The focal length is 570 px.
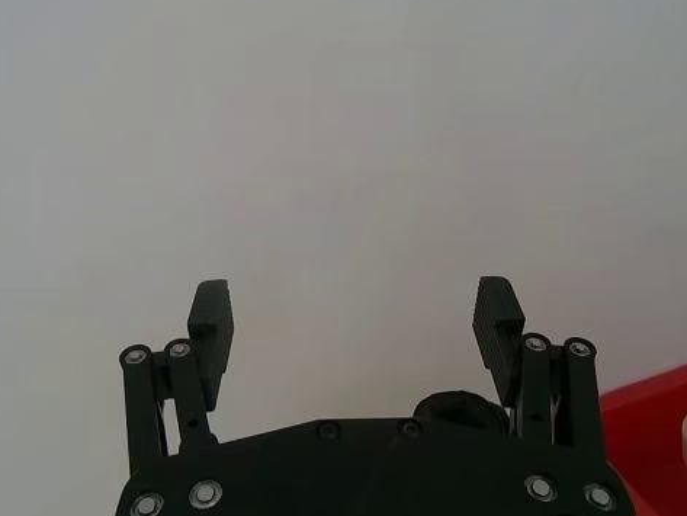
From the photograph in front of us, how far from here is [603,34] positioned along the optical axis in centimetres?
32.4

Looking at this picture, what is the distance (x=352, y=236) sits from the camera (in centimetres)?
31.6

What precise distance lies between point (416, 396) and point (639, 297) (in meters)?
0.16

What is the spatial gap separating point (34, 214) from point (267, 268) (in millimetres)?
117

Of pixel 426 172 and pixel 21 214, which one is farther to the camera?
pixel 426 172

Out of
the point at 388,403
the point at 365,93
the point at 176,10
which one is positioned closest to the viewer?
the point at 176,10

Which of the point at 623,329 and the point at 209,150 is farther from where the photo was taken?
the point at 623,329

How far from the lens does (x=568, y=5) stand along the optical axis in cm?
31.4

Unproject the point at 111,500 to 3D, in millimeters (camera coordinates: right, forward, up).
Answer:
(-130, 317, -135)

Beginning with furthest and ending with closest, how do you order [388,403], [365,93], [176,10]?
1. [388,403]
2. [365,93]
3. [176,10]

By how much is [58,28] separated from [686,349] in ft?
1.40

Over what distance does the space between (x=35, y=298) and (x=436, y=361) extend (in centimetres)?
22.4

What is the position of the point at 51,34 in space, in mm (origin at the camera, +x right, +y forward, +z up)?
(-134, 256, 102)

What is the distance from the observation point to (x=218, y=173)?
11.40 inches

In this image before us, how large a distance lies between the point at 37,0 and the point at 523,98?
251 millimetres

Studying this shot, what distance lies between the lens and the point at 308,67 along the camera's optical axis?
0.944 feet

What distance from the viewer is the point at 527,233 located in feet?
1.12

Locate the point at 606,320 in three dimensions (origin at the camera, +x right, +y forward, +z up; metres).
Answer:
(0.171, 0.373, -0.041)

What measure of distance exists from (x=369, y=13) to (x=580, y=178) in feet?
0.52

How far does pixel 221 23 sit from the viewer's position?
0.27m

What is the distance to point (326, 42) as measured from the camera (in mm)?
287

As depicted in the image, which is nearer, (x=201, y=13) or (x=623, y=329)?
(x=201, y=13)

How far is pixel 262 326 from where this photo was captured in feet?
1.03
